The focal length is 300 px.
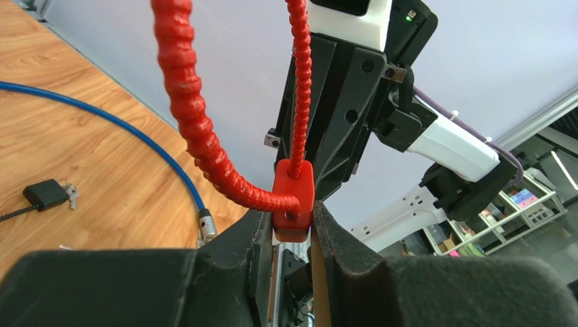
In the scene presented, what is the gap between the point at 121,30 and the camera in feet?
2.185

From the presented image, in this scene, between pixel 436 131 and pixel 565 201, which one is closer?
pixel 436 131

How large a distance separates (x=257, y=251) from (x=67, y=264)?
52mm

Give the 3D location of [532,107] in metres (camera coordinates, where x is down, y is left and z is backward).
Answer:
(-0.149, -0.608, -0.741)

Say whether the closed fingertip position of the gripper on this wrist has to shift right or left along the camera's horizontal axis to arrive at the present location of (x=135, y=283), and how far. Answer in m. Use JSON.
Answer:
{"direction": "left", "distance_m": 0.017}

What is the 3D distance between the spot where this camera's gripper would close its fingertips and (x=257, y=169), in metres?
0.693

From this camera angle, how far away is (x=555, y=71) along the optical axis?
2.289 ft

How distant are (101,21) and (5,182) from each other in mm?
470

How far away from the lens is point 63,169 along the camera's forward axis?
416 millimetres

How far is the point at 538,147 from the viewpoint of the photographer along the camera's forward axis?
4.557m

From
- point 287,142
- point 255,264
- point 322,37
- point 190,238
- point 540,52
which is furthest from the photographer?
point 540,52

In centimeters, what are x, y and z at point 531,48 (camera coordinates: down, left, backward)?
(-27.3, -55.1, -67.4)

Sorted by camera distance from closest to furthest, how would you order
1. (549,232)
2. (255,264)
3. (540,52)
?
(255,264), (540,52), (549,232)

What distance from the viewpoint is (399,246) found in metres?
4.314

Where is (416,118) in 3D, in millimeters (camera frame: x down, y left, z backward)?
(-49, -127, -303)

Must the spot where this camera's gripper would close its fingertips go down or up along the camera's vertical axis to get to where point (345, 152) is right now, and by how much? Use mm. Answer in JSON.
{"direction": "up", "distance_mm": 28}

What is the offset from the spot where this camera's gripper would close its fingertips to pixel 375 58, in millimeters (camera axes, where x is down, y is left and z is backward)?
(-85, -51, -31)

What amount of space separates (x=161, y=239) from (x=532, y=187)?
17.477 ft

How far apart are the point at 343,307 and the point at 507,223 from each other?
5.265 metres

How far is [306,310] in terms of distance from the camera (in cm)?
58.7

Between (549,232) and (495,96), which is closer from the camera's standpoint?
(495,96)

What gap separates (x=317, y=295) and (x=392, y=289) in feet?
0.222

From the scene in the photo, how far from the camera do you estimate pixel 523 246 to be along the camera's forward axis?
4118mm

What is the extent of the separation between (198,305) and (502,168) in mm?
490

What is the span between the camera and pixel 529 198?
13.776 ft

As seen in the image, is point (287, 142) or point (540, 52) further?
point (540, 52)

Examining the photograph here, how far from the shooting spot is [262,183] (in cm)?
85.8
